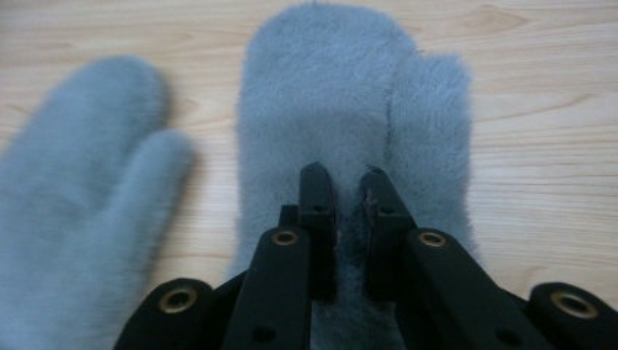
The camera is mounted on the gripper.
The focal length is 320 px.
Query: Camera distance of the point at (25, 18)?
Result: Estimated at 26.7 centimeters.
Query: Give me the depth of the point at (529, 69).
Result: About 19.0 centimeters.
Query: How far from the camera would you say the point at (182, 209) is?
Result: 17.5 centimeters or so.
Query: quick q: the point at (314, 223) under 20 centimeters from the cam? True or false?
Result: true
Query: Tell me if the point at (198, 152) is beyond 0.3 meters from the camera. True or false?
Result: false
